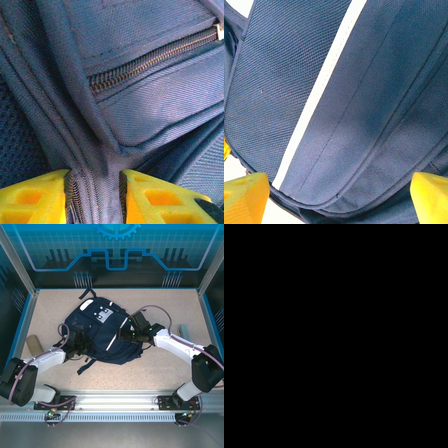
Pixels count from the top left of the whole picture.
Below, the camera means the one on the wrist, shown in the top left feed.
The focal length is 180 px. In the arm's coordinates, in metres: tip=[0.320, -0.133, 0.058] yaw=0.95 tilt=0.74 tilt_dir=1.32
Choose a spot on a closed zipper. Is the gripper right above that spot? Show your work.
Closed zipper: pixel (153, 59)
Going straight down, the gripper lands at: (94, 178)
Gap right in the picture ≈ 0.026 m
Gap up in the picture ≈ 0.059 m
Picture right, in the arm's axes = (cos(yaw), sin(yaw)) = (cos(0.95), sin(0.95)) = (0.582, 0.813)
Picture up, in the arm's axes = (-sin(yaw), cos(yaw)) = (-0.813, 0.582)
Move = gap right × picture right + gap up × picture up = 0.026 × (0.582, 0.813) + 0.059 × (-0.813, 0.582) = (-0.033, 0.055) m
Goal = tip + move = (0.320, -0.133) + (-0.033, 0.055) = (0.287, -0.078) m
Length of the move = √((-0.033)² + 0.055²) = 0.064 m
Lined up (within 0.02 m)? 0.064 ≥ 0.02, so no
